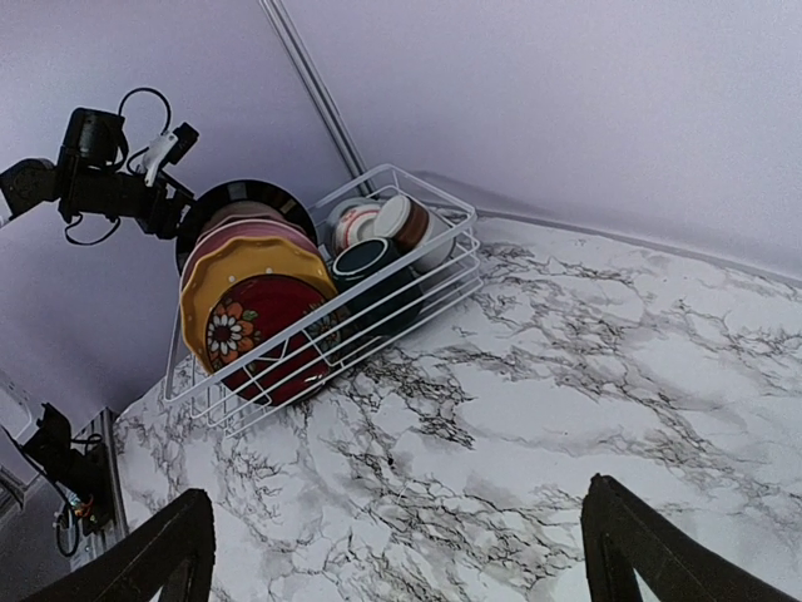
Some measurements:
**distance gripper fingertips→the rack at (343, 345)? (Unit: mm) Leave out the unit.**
409

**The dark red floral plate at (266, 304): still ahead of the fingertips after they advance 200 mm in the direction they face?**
yes

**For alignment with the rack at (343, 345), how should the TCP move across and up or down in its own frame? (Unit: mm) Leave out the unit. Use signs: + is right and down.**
[-56, 184]

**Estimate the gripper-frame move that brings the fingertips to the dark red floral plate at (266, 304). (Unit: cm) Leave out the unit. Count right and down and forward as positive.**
[-14.3, 13.2, 36.3]

